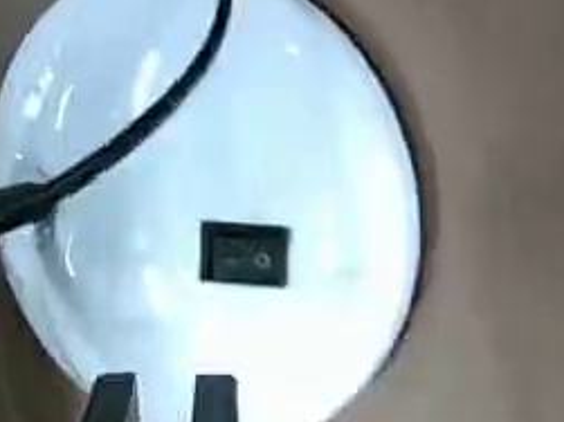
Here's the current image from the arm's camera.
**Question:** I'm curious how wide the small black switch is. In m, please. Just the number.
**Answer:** 0.016

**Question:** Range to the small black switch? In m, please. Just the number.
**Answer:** 0.224

